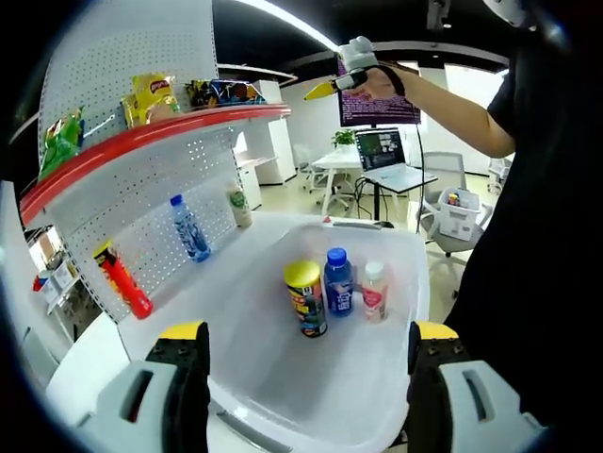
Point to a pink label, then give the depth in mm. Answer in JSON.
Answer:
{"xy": [374, 291], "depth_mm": 389}

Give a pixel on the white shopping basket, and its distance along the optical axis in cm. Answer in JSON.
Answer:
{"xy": [283, 377], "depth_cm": 35.7}

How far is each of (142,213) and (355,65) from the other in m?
0.653

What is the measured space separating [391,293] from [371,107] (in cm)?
79.8

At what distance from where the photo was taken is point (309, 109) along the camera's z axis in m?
4.269

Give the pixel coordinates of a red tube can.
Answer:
[123,281]

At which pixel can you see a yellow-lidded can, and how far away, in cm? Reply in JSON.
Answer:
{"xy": [304, 298], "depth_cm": 36.4}

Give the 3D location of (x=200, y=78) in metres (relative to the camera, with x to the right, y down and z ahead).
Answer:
(-0.391, -0.546, 0.484)

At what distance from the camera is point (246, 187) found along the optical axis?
3162 mm

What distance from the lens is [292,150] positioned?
4.747 m

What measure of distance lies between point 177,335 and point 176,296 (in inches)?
17.70

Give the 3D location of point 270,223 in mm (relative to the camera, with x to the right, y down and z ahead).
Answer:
(-130, -22, 687)

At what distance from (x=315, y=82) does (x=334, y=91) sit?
489.4cm

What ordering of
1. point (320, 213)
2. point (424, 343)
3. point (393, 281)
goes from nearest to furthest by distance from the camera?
point (424, 343), point (393, 281), point (320, 213)

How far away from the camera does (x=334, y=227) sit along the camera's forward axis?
455mm

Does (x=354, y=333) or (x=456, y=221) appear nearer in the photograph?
(x=354, y=333)

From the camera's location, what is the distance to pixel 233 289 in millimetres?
324

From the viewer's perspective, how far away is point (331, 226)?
0.462 m

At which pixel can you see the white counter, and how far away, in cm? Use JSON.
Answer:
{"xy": [198, 281], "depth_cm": 45.7}

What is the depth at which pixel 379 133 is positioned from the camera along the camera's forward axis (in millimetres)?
940

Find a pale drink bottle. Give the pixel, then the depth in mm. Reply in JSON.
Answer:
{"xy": [239, 205], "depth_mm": 655}

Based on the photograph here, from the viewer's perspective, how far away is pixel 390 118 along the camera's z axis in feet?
2.740

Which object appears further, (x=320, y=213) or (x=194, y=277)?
(x=320, y=213)
